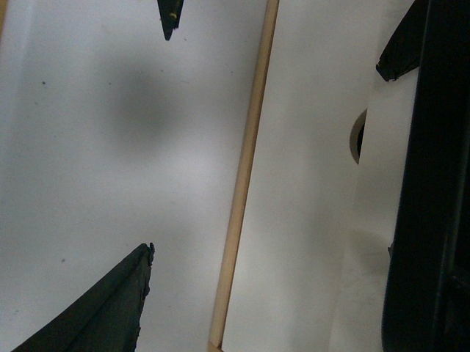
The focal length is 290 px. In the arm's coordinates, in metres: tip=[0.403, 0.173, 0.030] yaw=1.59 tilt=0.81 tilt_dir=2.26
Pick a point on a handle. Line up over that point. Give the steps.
Handle: at (426, 191)
Where the gripper would land: (258, 244)
Error right in the image ~ 0.004 m
Error up in the image ~ 0.023 m
Image right, in the arm's axes = (cos(yaw), sin(yaw)) = (cos(1.59), sin(1.59)) = (-0.019, 1.000)
Image up, in the arm's axes = (-sin(yaw), cos(yaw)) = (-1.000, -0.019)
Move = error right * image right + error up * image up = 0.004 * (-0.019, 1.000) + 0.023 * (-1.000, -0.019) = (-0.023, 0.004) m
Target = tip + move = (0.403, 0.173) + (-0.023, 0.004) = (0.380, 0.177) m
Length of the move = sqrt((-0.023)**2 + 0.004**2) = 0.023 m
Lined up to begin with (within 0.02 m)? 0.023 >= 0.02, so no
